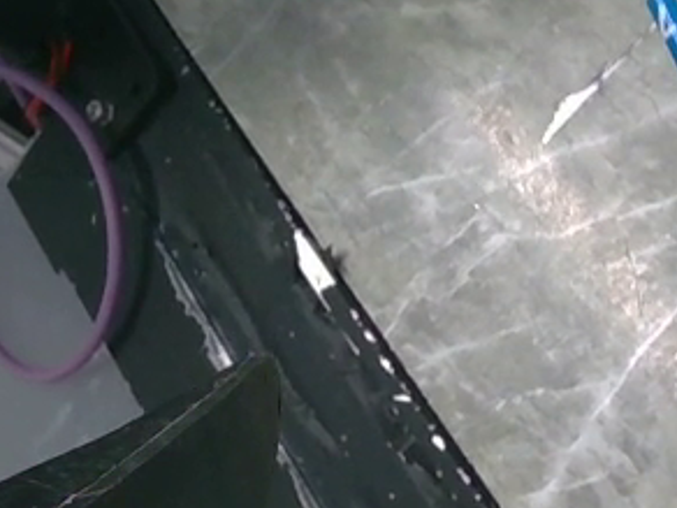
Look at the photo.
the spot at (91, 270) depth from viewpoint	46.7 centimeters
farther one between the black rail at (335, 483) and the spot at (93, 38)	The spot at (93, 38)
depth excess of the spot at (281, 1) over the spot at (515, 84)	7.6 centimeters
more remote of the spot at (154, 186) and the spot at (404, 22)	The spot at (154, 186)
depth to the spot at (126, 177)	46.0 centimeters
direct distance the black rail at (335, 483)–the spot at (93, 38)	25.1 centimeters
